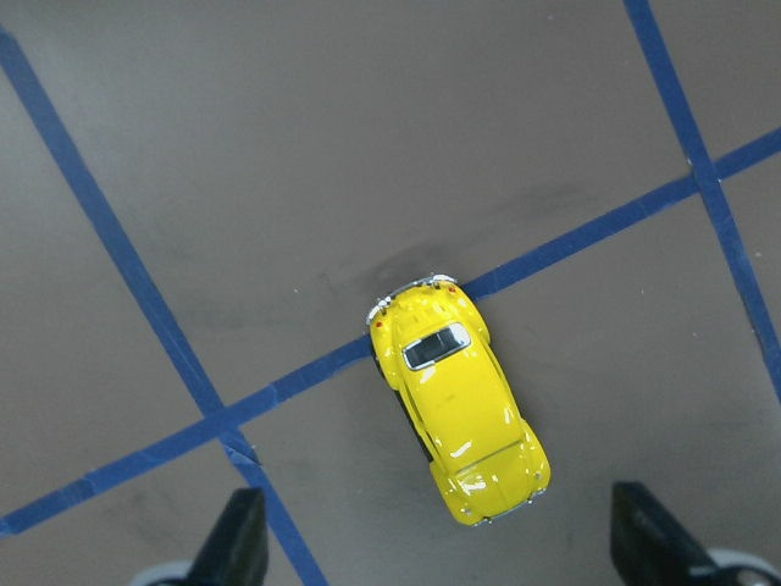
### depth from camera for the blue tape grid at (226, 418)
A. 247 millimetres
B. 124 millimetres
A

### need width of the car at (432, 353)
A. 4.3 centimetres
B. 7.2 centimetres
A

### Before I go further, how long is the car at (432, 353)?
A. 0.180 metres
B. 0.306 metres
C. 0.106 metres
C

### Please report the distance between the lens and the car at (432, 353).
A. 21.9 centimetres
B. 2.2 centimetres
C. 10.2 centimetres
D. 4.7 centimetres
A

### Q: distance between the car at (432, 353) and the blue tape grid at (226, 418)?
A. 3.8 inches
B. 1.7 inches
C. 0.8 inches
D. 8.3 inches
A

